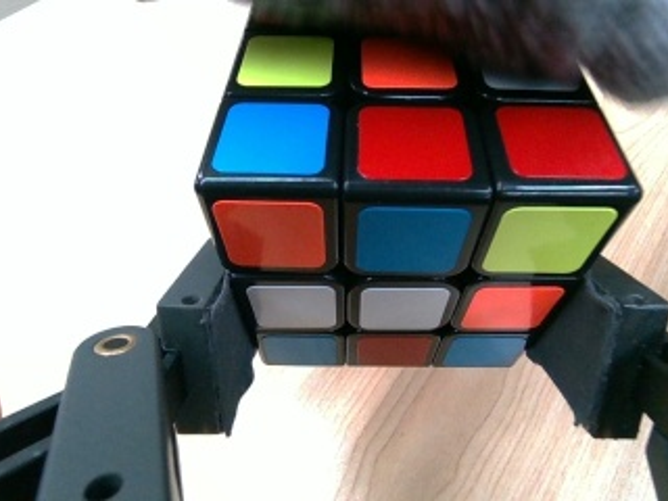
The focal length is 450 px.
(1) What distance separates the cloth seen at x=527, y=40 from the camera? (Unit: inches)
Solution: about 2.8 inches
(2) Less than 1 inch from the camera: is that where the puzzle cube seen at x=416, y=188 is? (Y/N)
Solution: N
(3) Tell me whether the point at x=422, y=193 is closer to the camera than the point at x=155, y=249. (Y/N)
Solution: Y
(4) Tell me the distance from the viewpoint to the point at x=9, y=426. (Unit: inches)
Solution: about 2.5 inches
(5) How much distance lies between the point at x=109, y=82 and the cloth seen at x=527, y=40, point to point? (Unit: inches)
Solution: about 12.6 inches
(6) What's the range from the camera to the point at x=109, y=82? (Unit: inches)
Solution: about 12.4 inches
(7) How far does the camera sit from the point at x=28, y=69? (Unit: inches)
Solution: about 13.7 inches
